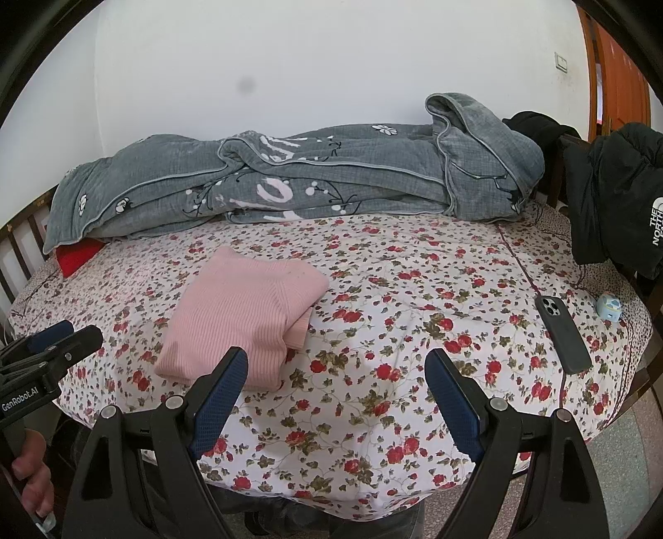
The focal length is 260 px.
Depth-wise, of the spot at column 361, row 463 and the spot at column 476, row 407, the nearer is the spot at column 476, row 407.
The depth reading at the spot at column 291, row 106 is 756 mm.
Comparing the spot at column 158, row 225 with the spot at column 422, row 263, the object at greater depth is the spot at column 158, row 225.
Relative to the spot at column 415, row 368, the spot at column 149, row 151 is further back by 307 mm.
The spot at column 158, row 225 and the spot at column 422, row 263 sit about 768 mm from each other.
